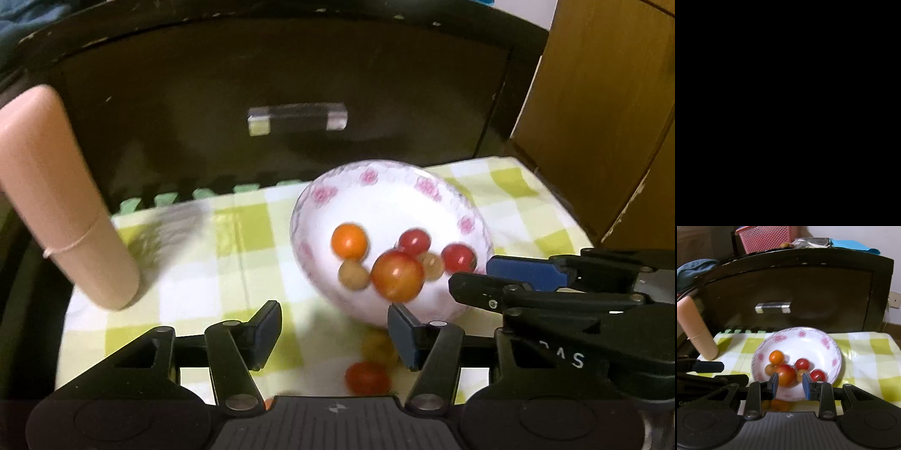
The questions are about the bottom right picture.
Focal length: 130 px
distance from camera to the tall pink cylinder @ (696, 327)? The depth is 26.0 cm.
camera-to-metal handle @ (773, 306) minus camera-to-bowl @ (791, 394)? That's about 8.9 cm.
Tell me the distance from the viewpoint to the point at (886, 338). Approximately 26.8 cm.
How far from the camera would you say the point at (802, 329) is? Estimated at 32.0 cm.
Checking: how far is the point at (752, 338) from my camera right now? The point at (752, 338) sits about 37.3 cm away.
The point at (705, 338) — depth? 29.2 cm or so.
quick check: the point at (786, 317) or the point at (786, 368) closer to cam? The point at (786, 368) is closest.
